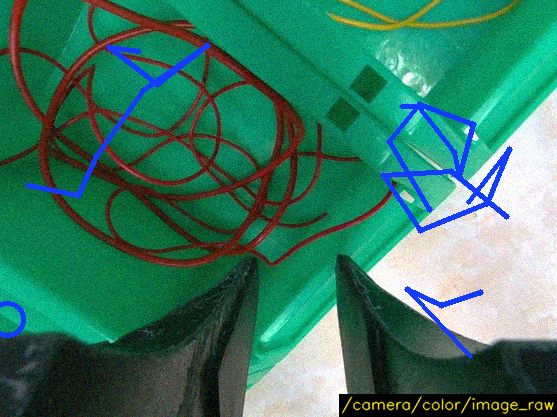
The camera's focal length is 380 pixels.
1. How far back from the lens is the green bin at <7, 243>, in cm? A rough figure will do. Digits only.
14
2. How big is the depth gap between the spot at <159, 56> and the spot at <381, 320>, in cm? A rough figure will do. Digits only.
9
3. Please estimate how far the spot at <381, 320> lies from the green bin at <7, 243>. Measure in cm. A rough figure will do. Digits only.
13
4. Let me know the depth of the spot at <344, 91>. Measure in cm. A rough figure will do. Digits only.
11
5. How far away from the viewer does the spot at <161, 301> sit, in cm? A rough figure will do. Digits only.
16
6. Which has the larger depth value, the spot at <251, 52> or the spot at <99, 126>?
spot at <99, 126>
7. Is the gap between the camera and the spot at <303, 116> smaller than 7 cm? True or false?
false
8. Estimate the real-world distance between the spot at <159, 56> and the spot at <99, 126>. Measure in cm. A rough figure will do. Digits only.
5
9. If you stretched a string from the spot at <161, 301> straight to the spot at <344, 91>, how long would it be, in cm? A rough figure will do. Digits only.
12
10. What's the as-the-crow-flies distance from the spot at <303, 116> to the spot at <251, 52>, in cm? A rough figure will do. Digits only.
6
